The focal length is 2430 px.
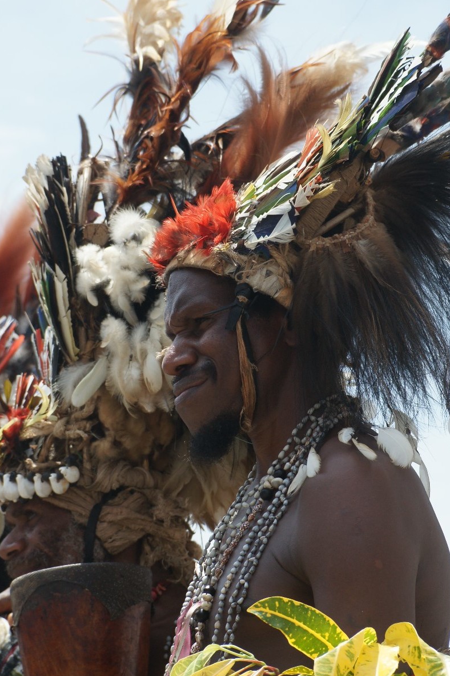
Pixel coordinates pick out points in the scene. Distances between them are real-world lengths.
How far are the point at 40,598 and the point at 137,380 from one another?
789mm

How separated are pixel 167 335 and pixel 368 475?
4.66ft

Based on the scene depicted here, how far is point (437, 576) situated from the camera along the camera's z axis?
16.8 ft

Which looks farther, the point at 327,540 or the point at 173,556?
the point at 173,556

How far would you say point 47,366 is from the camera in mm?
7043

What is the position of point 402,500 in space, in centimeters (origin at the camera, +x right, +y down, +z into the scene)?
(36, 33, 494)

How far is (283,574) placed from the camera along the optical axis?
16.7ft

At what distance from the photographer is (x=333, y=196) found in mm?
5637

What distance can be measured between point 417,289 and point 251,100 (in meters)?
1.58

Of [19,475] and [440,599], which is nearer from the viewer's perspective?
[440,599]

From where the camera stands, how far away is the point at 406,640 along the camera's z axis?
4158 millimetres

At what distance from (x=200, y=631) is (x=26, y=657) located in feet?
2.65

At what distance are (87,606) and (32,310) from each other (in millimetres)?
3457

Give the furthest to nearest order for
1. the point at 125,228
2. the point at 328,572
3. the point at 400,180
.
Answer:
1. the point at 125,228
2. the point at 400,180
3. the point at 328,572

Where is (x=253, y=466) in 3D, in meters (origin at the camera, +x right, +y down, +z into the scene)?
(0.08, 0.36, 6.83)

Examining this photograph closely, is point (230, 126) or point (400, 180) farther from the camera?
point (230, 126)

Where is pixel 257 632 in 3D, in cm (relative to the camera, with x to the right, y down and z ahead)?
(7, 62, 513)

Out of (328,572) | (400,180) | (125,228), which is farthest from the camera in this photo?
(125,228)

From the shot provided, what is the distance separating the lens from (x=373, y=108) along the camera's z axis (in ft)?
18.7

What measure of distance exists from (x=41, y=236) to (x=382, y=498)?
8.20 feet

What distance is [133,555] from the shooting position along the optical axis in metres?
6.66

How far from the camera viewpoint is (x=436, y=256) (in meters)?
5.65

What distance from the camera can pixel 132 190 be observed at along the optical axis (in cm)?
712
